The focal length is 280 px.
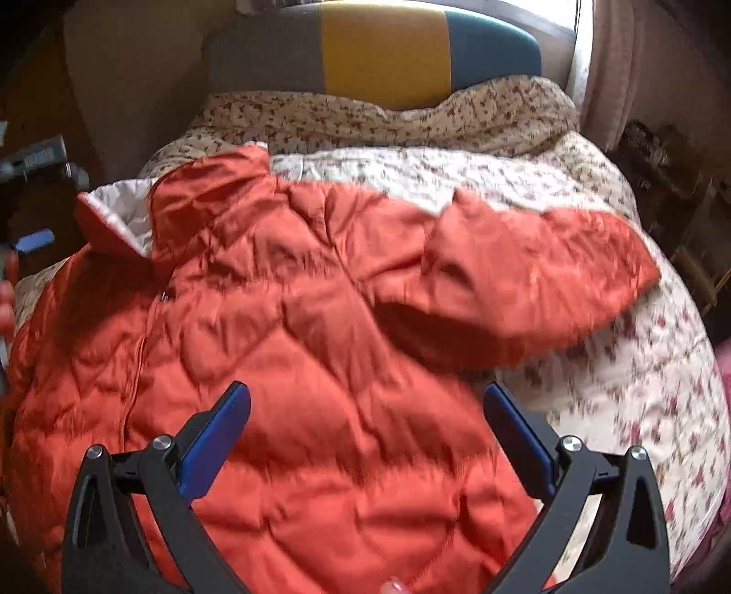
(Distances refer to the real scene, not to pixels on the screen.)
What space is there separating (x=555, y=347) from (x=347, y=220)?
0.204 metres

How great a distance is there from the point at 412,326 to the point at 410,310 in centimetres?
1.1

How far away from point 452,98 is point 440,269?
0.788 m

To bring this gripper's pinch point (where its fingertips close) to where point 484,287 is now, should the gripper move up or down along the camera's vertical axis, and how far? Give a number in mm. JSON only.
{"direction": "up", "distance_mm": 48}

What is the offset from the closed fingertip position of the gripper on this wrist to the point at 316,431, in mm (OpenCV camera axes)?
(-26, 33, 14)

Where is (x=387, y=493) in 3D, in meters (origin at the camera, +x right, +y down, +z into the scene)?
(0.013, 0.097, 0.121)

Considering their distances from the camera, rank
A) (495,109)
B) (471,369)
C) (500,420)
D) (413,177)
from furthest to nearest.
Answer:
(495,109), (413,177), (471,369), (500,420)

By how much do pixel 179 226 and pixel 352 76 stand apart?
0.721 meters

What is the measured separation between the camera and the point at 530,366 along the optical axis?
0.193 m

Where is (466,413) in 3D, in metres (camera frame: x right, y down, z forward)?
(0.061, 0.064, 0.149)

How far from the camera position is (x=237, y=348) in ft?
0.588

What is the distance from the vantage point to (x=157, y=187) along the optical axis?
0.231 meters

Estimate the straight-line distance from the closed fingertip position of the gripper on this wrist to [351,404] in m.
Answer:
0.034

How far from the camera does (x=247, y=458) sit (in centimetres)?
13.5

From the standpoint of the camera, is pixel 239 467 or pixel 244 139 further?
pixel 244 139

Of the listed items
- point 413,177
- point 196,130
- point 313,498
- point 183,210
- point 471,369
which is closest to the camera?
point 313,498

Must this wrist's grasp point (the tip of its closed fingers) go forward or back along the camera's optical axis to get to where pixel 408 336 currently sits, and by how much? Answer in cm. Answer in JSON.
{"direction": "forward", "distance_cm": 4.8}

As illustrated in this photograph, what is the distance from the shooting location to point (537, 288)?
190 millimetres

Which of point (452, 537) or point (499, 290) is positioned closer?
point (452, 537)

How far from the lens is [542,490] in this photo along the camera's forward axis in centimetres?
5.6

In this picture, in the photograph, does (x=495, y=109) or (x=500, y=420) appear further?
(x=495, y=109)

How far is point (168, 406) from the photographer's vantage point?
0.148m

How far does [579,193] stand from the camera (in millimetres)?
450

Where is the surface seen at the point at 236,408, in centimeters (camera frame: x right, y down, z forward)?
(-4.9, 4.1, 9.8)

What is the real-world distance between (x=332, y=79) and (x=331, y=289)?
0.772 m

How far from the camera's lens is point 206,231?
236 millimetres

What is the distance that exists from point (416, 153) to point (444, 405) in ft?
1.810
